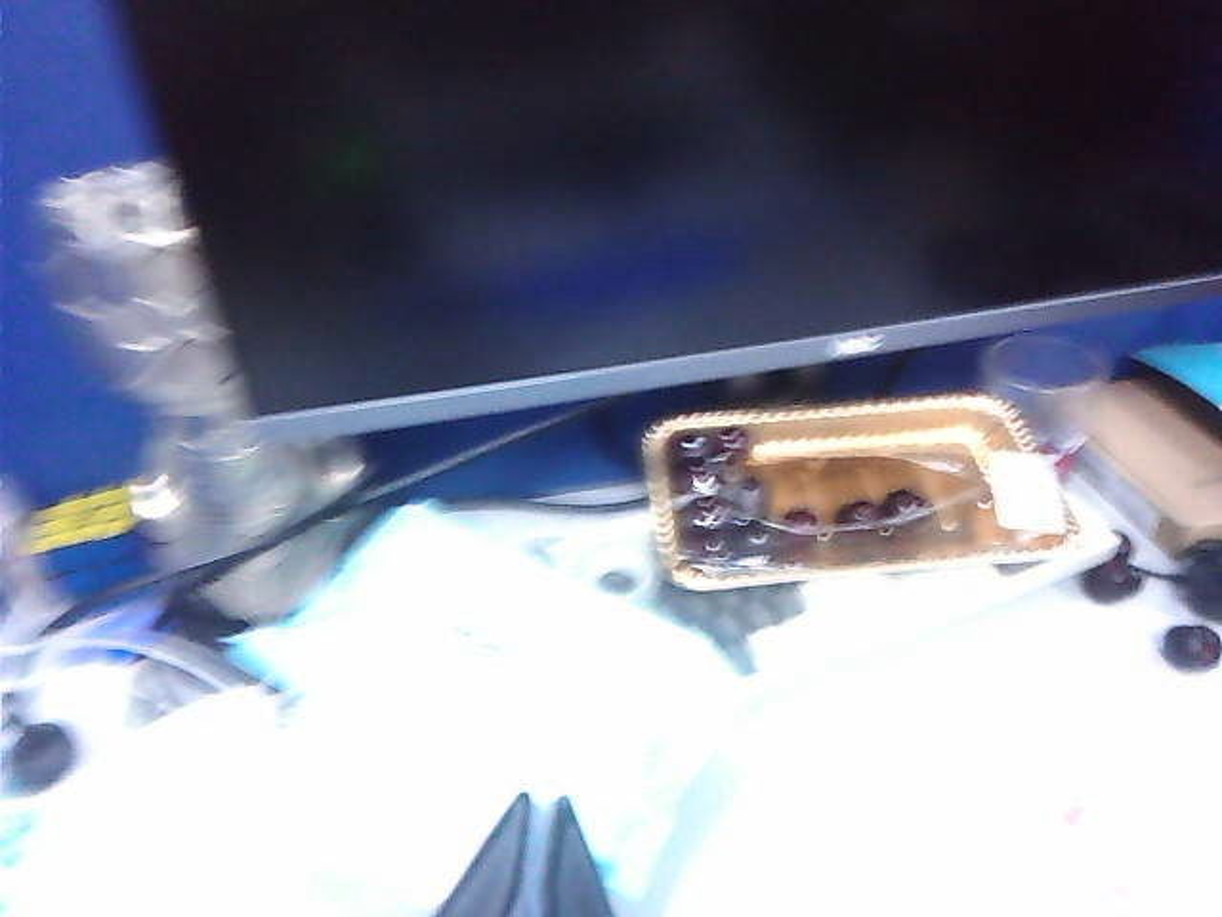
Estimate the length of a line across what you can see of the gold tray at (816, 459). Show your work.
Actual size ≈ 20.6 cm
Edges: (652, 506), (990, 476)
Size in the image = √((990 − 652)² + (506 − 476)²) = 339 px
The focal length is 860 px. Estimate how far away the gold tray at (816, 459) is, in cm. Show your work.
Depth = focal length × actual size / size in the image = 860 × 20.6 / 339 = 52.3 cm
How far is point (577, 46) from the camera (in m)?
0.343
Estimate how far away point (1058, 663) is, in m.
0.498
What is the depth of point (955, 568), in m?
0.503
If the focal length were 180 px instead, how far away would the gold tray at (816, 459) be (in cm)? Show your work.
Depth = focal length × actual size / size in the image = 180 × 20.6 / 339 = 10.9 cm
